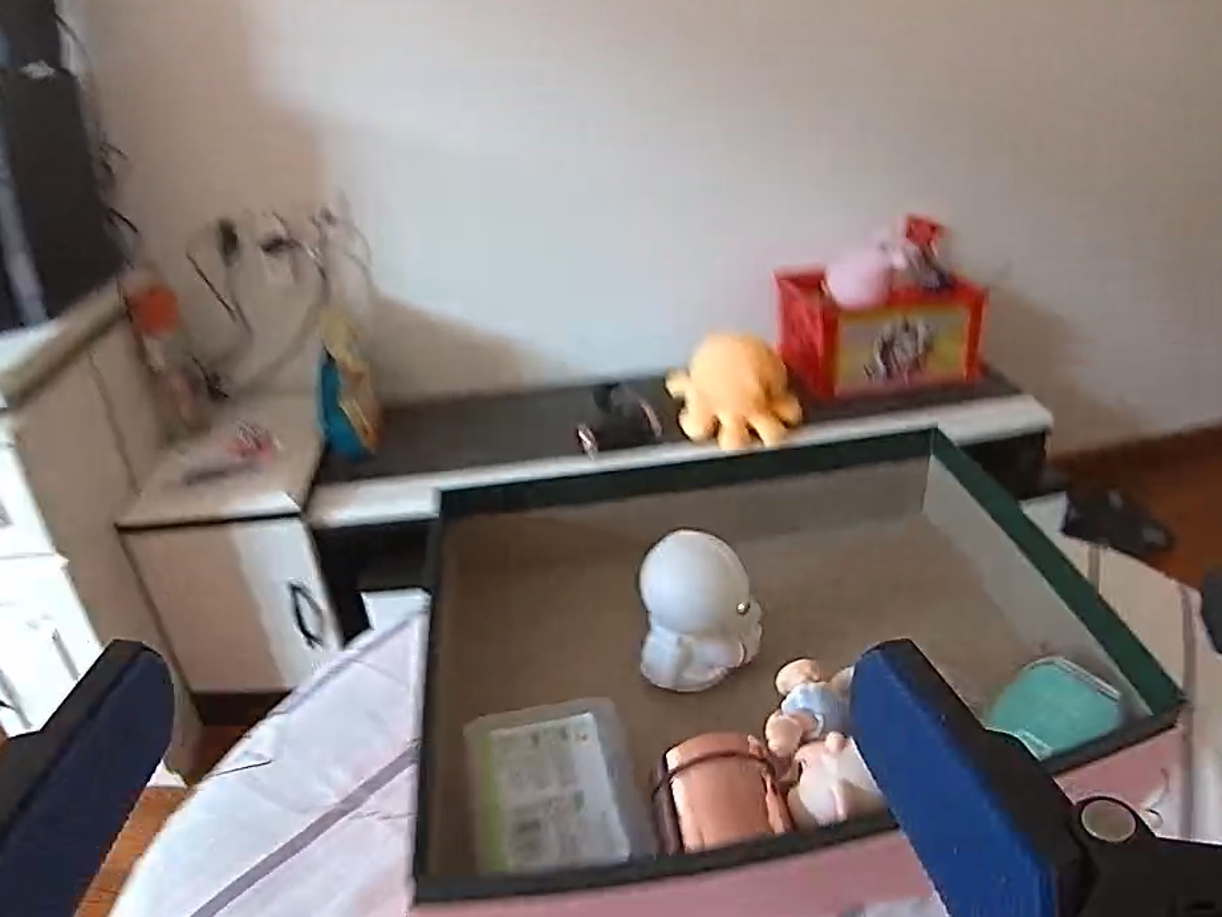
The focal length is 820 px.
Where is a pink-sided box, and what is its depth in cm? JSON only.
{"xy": [859, 546], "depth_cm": 41.3}
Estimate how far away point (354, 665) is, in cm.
38.3
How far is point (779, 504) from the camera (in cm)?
42.7
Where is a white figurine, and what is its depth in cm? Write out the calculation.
Position in the image: (697, 593)
Edge pixels: (647, 611), (760, 609)
Size in the image = √((760 − 647)² + (611 − 609)²) = 113 px
Actual size ≈ 4.7 cm
Distance = focal length × actual size ÷ size in the image = 820 × 4.7 ÷ 113 = 34.1 cm
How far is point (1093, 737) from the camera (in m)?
0.224
